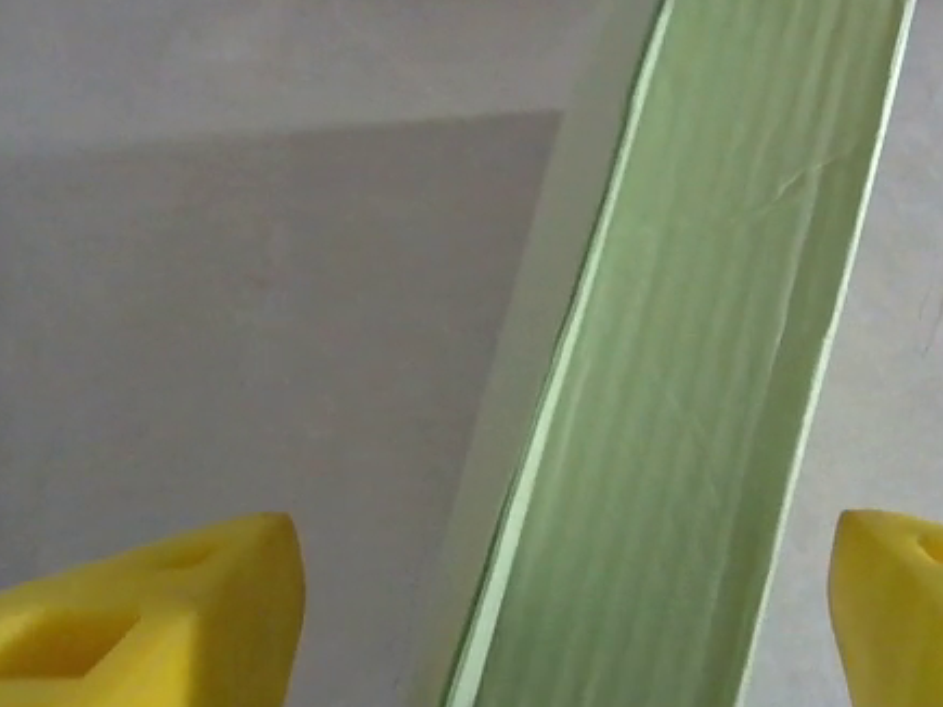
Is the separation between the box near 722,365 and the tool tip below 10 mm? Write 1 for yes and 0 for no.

0

